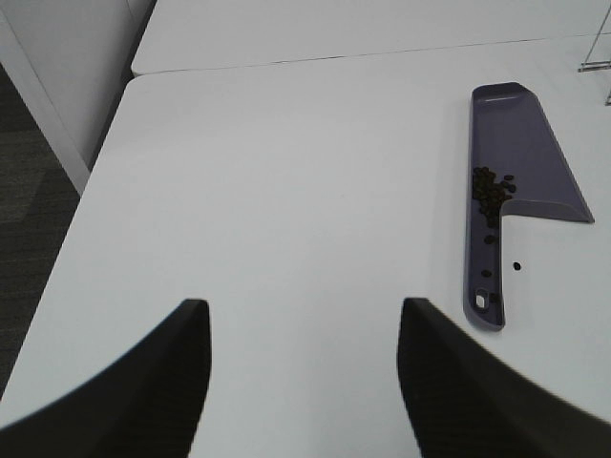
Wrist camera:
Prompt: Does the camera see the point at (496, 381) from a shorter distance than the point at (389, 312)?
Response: Yes.

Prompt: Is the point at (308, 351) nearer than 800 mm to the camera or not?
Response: Yes.

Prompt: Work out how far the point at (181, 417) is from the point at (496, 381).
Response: About 61 mm.

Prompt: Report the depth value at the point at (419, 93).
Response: About 614 mm.

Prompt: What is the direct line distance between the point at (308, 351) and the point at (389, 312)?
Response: About 79 mm.

